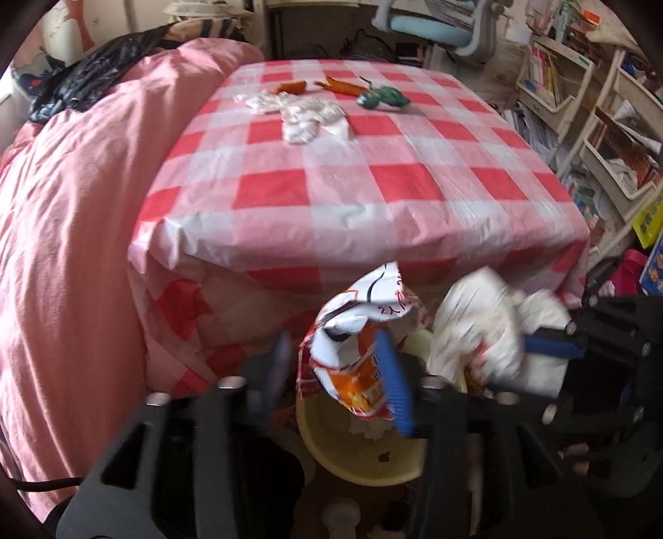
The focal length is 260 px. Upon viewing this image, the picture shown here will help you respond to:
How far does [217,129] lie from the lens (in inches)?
9.77

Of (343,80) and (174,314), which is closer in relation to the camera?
(174,314)

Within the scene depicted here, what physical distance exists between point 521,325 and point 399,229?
0.345ft

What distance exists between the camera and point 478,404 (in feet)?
0.21

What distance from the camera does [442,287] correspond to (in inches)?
9.43

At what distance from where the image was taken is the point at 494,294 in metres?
0.12

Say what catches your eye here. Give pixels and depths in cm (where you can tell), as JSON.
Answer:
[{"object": "checked table", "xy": [372, 186], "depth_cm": 19.5}, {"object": "yellow bin", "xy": [332, 447], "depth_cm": 26.8}, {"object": "green wrapper", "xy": [381, 97], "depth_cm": 26.5}, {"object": "pink bed cover", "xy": [70, 232]}]

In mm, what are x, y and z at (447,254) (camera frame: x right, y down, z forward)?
(91, -12, 184)

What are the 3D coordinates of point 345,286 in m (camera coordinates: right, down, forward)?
(0.014, 0.014, 0.219)

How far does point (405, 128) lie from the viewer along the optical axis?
0.26 m

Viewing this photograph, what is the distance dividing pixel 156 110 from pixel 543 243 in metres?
0.49

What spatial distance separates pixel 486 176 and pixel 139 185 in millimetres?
353

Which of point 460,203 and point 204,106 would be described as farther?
point 204,106

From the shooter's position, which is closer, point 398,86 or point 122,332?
point 122,332

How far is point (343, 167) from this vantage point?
0.21 meters

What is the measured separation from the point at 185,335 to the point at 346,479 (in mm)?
235

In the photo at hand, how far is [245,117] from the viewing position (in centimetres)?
26.3

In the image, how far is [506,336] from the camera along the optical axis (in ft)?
0.37
